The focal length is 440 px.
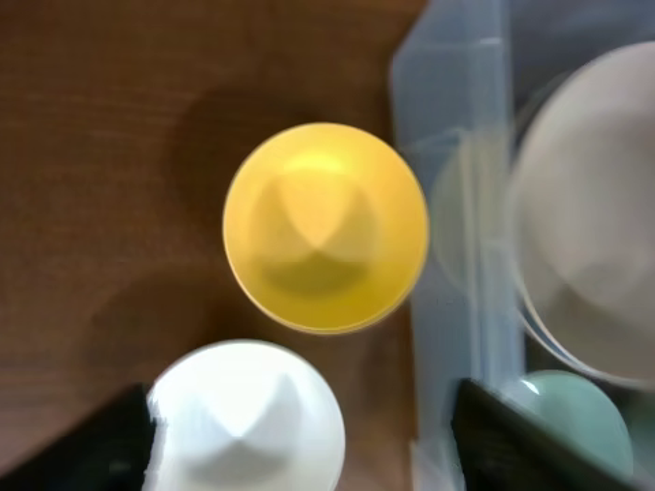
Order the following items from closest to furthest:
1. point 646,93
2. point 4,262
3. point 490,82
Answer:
point 490,82 < point 4,262 < point 646,93

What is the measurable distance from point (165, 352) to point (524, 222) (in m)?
0.247

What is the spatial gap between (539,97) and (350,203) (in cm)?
13.1

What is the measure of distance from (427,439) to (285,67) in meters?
0.277

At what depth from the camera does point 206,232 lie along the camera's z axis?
0.929ft

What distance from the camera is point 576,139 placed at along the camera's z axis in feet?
0.968

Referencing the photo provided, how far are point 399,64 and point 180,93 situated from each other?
5.84 inches

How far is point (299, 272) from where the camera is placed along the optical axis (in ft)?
0.953

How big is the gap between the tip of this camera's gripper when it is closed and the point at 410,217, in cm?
19.1

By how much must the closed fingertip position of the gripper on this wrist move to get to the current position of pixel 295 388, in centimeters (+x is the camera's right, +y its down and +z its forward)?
(-1.5, 5.5, 18.1)

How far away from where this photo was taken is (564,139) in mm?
291

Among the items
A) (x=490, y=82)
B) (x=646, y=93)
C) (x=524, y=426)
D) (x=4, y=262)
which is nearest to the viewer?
(x=524, y=426)

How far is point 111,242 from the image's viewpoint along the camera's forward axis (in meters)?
0.269

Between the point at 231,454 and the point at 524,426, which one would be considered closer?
the point at 524,426

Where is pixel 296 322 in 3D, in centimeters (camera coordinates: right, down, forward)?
(-1.8, 4.5, 25.7)

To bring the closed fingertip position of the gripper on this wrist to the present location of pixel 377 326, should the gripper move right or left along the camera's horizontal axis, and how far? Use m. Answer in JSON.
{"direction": "right", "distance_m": 0.039}

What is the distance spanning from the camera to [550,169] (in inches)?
11.64

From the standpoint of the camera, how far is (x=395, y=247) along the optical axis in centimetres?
28.1

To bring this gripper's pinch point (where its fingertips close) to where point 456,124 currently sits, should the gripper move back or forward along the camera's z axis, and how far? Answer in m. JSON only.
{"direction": "forward", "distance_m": 0.126}

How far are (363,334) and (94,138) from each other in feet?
0.708

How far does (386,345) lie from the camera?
0.310m

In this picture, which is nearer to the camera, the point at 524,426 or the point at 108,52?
the point at 524,426

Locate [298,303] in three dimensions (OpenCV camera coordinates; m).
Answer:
(-0.019, 0.037, 0.279)

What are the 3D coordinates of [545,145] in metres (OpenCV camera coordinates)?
(0.137, -0.063, 0.284)

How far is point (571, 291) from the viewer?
12.41 inches

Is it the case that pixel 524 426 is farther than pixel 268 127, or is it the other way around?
pixel 268 127

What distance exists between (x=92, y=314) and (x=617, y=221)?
359 mm
